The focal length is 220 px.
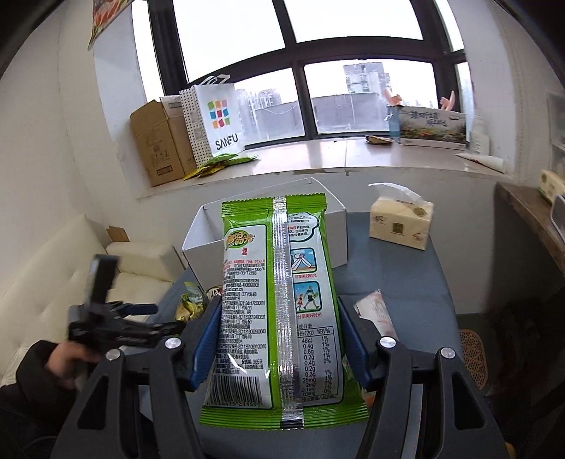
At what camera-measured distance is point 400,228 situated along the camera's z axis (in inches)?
15.50

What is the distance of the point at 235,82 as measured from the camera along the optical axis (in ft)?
3.02

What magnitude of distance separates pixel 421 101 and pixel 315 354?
116.9 centimetres

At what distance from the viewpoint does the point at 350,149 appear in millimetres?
685

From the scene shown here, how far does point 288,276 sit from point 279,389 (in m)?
0.06

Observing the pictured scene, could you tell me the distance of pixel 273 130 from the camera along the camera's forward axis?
1.05 metres

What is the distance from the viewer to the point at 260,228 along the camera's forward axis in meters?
0.14

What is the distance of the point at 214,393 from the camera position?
8.1 centimetres

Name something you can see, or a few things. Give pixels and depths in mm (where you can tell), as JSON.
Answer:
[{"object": "SANFU bag", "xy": [215, 119], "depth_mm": 858}, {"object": "white box", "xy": [197, 239]}, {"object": "tissue box", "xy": [400, 226], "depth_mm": 391}, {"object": "green seaweed snack packet", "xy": [278, 300], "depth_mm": 104}]

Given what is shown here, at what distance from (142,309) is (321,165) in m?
0.54

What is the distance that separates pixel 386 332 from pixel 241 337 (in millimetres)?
203

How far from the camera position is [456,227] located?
478 mm

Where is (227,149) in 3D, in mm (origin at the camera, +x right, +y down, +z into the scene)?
(-247, -464, 969)

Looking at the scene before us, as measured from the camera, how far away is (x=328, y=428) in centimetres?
6.7

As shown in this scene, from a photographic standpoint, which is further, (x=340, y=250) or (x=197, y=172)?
(x=197, y=172)

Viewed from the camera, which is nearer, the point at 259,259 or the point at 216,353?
the point at 216,353

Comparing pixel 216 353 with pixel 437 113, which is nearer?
pixel 216 353

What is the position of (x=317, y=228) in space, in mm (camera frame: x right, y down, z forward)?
(25, -9, 134)
